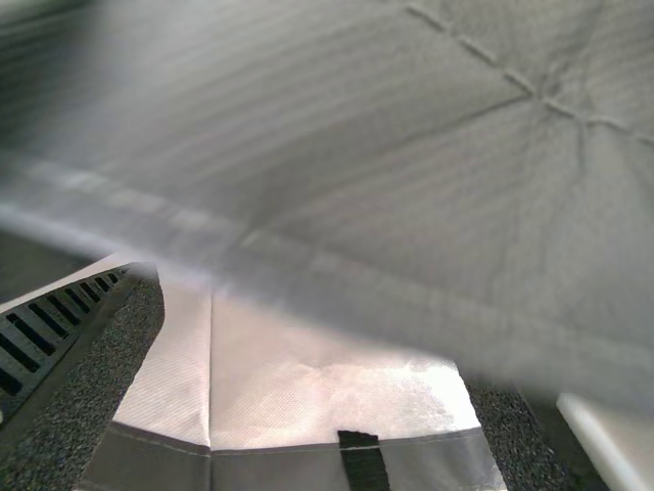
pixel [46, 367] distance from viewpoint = 7.1 cm
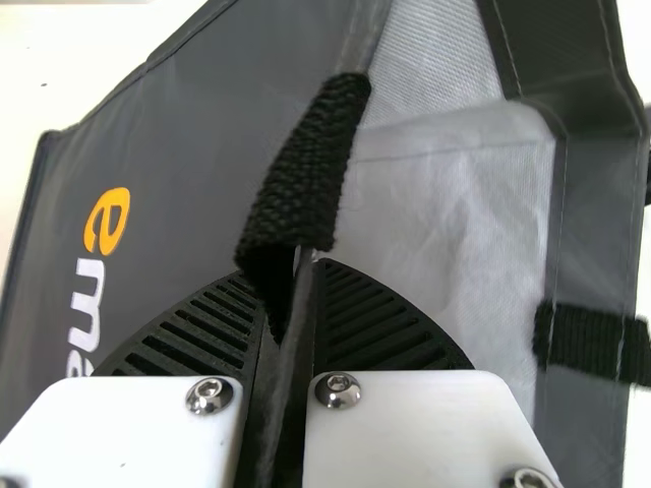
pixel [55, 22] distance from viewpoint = 55.5 cm
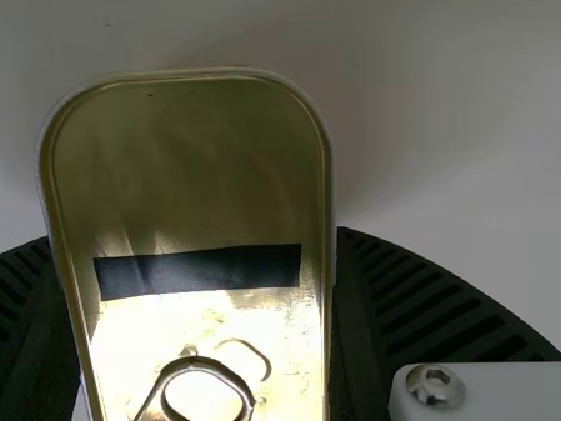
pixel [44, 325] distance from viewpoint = 8.3 cm
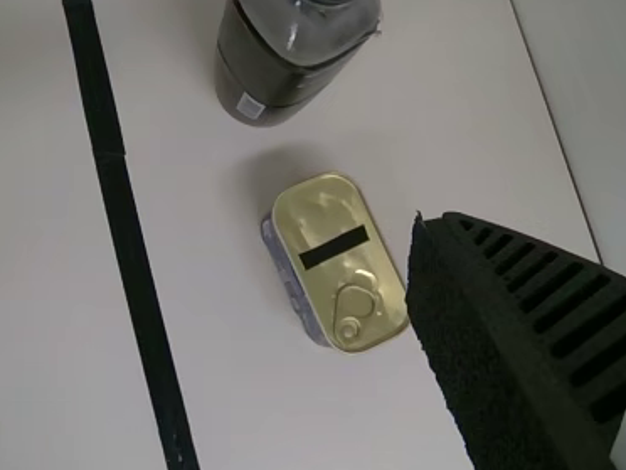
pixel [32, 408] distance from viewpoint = 36.7 cm
